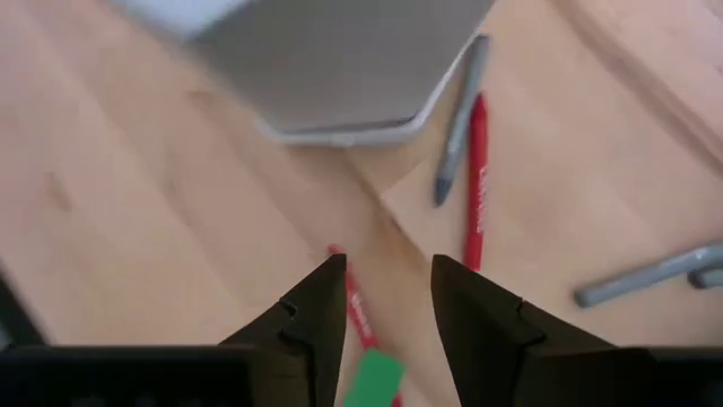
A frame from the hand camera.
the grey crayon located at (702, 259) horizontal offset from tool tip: right by 0.145 m
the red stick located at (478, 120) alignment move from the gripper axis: right by 0.049 m; up by 0.031 m
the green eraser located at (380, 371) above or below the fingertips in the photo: below
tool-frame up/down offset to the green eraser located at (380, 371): down by 0.078 m
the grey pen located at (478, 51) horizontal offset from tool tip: right by 0.049 m
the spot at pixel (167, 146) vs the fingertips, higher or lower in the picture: higher
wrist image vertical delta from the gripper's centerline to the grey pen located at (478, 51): up by 0.063 m
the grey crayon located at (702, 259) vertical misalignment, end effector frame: down by 0.025 m
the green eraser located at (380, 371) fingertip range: 0.087 m
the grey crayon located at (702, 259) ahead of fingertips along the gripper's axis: 0.050 m
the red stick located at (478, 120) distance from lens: 0.180 m
